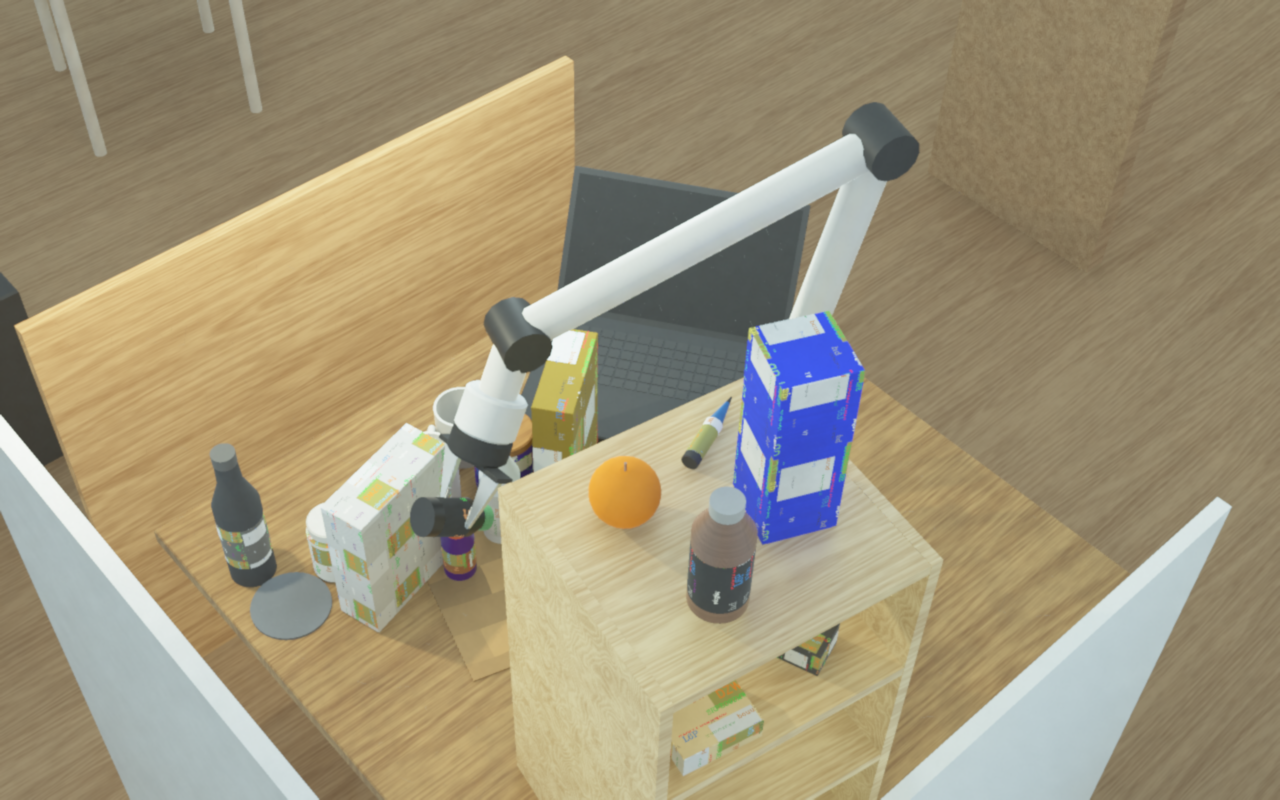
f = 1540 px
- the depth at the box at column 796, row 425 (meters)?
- Roughly 1.29 m from the viewpoint.
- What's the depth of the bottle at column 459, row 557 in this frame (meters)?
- Close to 1.96 m.
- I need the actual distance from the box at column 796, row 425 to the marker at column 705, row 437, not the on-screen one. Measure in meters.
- Around 0.19 m.
